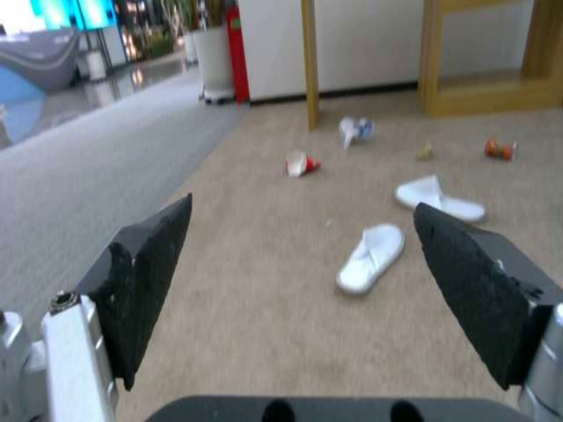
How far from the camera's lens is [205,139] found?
1859 millimetres

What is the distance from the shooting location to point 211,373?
0.605 metres

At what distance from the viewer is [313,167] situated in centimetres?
127.0

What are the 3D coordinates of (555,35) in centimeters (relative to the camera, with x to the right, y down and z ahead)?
(134.3, -64.8, 137.6)

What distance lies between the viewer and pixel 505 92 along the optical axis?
1.402m

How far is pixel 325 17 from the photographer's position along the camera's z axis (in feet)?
6.556

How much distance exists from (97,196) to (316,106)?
49.17 inches

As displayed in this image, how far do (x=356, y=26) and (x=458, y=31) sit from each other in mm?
653

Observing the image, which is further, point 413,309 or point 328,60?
point 328,60

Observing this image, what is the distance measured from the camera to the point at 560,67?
4.404 ft

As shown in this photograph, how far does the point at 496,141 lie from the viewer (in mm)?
1207

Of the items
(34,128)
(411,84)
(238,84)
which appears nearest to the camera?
(411,84)

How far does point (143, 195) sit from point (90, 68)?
570.2 centimetres

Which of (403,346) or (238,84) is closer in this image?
(403,346)

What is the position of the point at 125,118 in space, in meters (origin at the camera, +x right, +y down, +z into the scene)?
(-1.492, -0.694, 2.766)

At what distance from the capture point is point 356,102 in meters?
1.966

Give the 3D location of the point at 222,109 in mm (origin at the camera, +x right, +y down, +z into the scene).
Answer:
(-479, -660, 2423)

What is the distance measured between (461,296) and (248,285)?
2.349 feet

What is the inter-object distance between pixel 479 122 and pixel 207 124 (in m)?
1.698

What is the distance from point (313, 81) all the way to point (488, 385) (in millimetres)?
1378

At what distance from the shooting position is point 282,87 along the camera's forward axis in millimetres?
2201

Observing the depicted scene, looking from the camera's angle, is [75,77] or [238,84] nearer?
[238,84]

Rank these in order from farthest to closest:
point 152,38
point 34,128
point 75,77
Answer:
point 152,38 → point 75,77 → point 34,128
